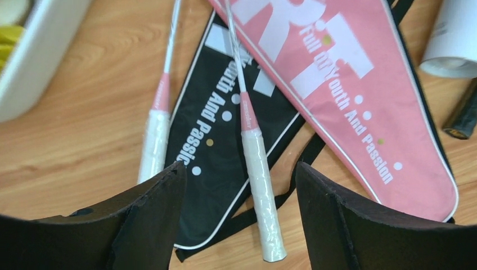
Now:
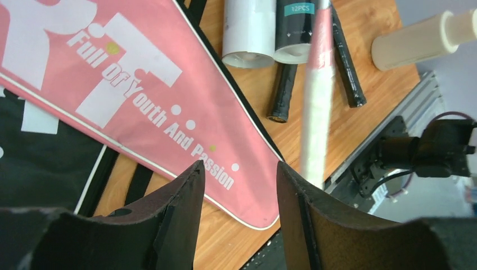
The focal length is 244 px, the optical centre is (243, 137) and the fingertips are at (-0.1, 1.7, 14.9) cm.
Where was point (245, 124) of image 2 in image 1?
[420, 128]
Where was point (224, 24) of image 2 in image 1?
[438, 28]
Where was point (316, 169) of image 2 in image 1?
out of view
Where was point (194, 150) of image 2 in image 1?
[365, 138]
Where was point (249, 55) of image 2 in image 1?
[457, 62]
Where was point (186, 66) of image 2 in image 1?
[378, 63]
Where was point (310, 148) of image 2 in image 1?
out of view
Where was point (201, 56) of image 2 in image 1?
[394, 56]
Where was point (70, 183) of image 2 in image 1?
[271, 133]
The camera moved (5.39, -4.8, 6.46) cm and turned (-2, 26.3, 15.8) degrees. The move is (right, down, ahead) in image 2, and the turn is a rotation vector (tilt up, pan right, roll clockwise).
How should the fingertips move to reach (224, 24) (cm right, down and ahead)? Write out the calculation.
Same point in image 1: (438, 28)
Lens distortion: too large to triangulate
Estimated depth ≈ 29.2 cm
Right of the camera = (x - centre x) · depth / focal length = (224 - 243) · 29.2 / 244 = -2.3 cm
Down from the camera = (y - centre y) · depth / focal length = (24 - 137) · 29.2 / 244 = -13.5 cm
From the fingertips = (right, down, depth) - fingertips = (-2.3, -13.5, 29.2) - (-0.1, 1.7, 14.9) = (-2.2, -15.2, 14.3) cm
If I closed now, would that point be between the fingertips? no
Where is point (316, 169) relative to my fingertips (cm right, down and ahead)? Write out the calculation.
Same point in image 1: out of view, so can't triangulate
Estimated depth ≈ 23.0 cm
Right of the camera = (x - centre x) · depth / focal length = (316 - 243) · 23.0 / 244 = 6.9 cm
Down from the camera = (y - centre y) · depth / focal length = (169 - 137) · 23.0 / 244 = 3.0 cm
From the fingertips = (right, down, depth) - fingertips = (6.9, 3.0, 23.0) - (-0.1, 1.7, 14.9) = (7.0, 1.3, 8.1) cm
If I closed now, would that point be between the fingertips? no
